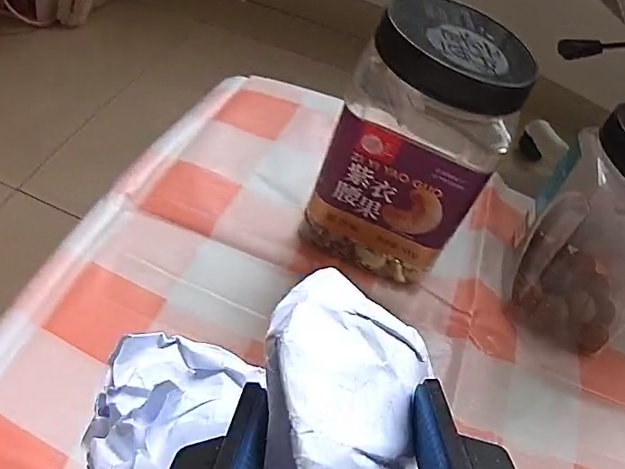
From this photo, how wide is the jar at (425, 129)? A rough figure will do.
89 mm
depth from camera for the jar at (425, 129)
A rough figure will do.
286 mm
